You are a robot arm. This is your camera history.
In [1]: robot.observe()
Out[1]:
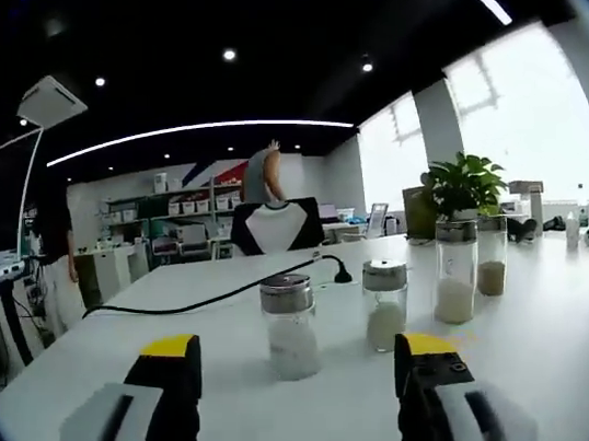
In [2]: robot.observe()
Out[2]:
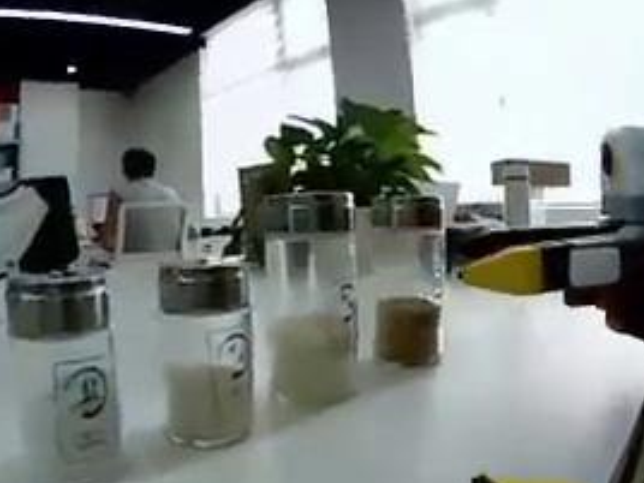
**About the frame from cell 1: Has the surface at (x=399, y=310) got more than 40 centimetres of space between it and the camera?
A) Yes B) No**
B

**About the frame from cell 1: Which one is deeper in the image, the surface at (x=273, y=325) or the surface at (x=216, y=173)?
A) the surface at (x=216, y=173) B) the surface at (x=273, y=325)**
A

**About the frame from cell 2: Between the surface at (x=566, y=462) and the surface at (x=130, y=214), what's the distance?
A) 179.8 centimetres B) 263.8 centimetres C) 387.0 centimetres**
B

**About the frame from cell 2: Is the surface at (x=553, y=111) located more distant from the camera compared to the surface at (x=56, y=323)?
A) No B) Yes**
B

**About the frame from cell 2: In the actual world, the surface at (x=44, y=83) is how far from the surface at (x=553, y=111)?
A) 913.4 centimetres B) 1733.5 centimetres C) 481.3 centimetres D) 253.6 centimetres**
C

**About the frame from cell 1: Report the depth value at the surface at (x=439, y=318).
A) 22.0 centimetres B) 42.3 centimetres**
A

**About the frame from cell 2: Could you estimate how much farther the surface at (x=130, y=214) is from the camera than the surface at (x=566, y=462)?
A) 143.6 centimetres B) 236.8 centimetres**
B

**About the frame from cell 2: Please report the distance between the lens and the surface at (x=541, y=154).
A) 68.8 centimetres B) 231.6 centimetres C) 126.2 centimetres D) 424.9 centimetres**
B

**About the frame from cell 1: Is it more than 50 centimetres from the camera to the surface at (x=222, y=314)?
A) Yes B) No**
B

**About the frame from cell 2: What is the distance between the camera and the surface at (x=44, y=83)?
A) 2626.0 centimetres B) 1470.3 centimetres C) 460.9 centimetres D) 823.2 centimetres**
C

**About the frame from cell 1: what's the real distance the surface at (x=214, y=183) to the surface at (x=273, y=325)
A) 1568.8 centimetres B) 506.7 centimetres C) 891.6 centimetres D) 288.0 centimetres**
B

